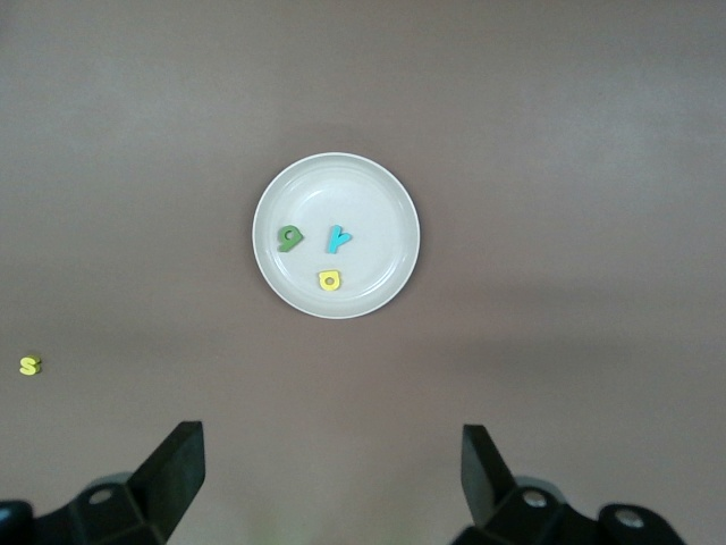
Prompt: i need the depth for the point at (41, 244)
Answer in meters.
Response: ~0.540 meters

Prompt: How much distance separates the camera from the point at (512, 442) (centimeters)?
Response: ~60.4 centimeters

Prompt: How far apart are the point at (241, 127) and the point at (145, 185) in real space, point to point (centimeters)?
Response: ~13.6 centimeters

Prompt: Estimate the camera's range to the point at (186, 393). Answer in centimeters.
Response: ~58.5 centimeters

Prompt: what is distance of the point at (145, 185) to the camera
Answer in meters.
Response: ~0.528 meters

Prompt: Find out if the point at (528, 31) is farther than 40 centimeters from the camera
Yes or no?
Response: Yes

